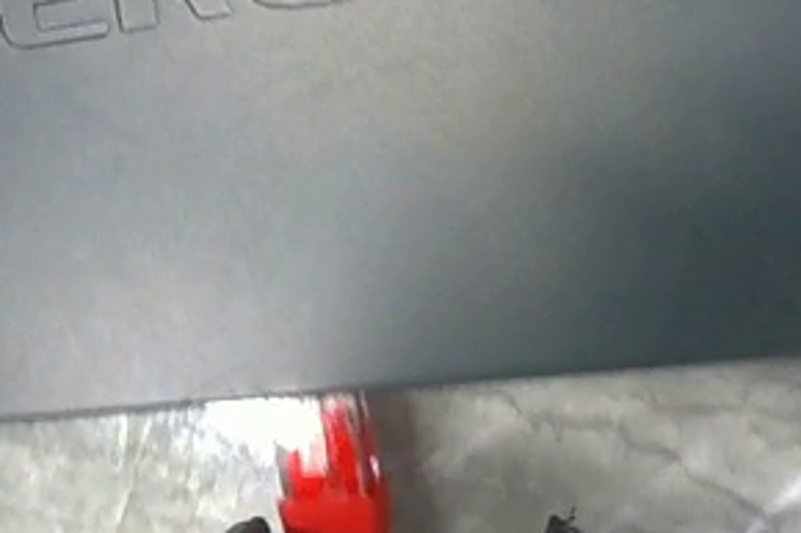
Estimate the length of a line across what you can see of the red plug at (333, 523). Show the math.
True size ≈ 1.4 cm
Edge pixels: (283, 527), (388, 520)
Apparent size = sqrt((388 - 283)^2 + (527 - 520)^2) = 105 px
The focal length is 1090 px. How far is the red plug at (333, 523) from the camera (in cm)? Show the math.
Distance = focal length * true size / apparent size = 1090 * 1.4 / 105 = 14.5 cm
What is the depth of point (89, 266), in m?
0.13
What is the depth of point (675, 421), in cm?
14.9
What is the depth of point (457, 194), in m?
0.12
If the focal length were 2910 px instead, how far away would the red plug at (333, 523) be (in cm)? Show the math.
Distance = focal length * true size / apparent size = 2910 * 1.4 / 105 = 38.8 cm
